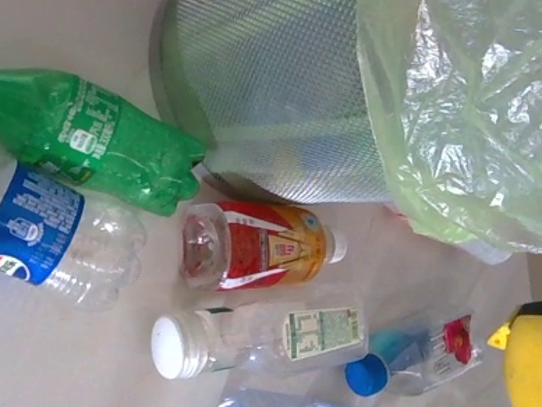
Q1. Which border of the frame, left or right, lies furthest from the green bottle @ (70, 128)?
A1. right

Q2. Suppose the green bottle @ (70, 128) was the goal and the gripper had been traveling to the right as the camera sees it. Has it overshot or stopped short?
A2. overshot

